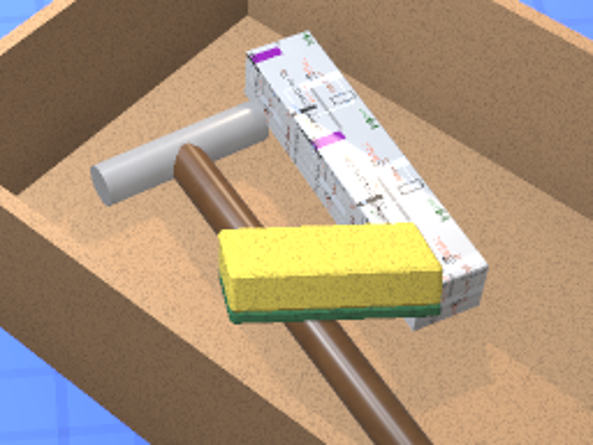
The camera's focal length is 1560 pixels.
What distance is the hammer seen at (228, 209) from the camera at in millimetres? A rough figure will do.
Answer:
914
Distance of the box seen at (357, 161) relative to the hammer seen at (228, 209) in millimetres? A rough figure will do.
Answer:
82
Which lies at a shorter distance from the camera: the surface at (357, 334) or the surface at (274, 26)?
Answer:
surface at (357, 334)
